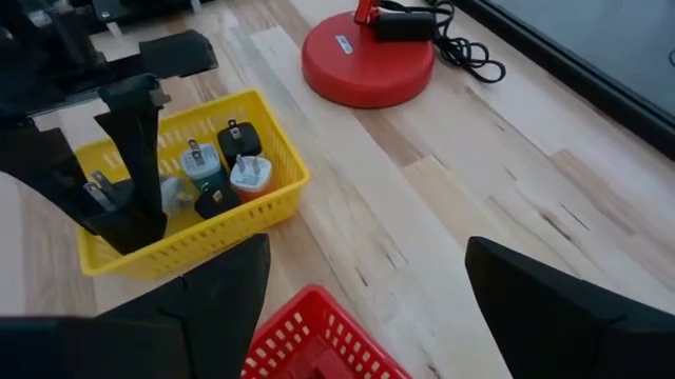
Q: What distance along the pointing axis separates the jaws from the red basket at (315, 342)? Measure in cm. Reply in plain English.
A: The forward distance from the fingertips along the tool axis to the red basket at (315, 342) is 8.5cm.
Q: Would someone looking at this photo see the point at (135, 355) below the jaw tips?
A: Yes.
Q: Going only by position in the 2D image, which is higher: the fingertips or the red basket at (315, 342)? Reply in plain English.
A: The fingertips are higher in the 2D image.
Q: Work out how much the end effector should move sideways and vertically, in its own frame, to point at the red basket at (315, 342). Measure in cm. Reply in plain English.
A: To line the gripper up with the red basket at (315, 342) in its own frame, it should move 2.5cm left and 12.1cm down.
